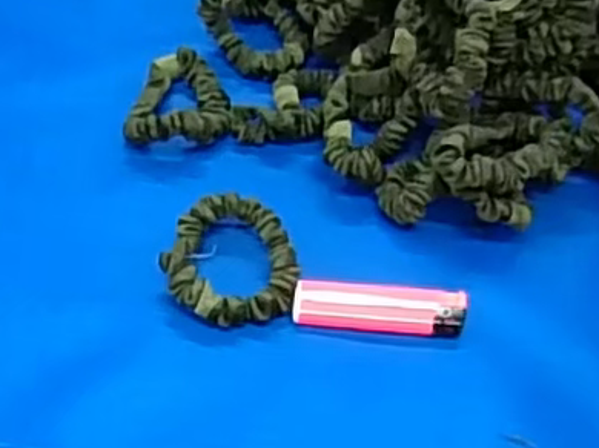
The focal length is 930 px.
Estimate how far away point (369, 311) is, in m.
0.432
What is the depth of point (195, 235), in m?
0.438
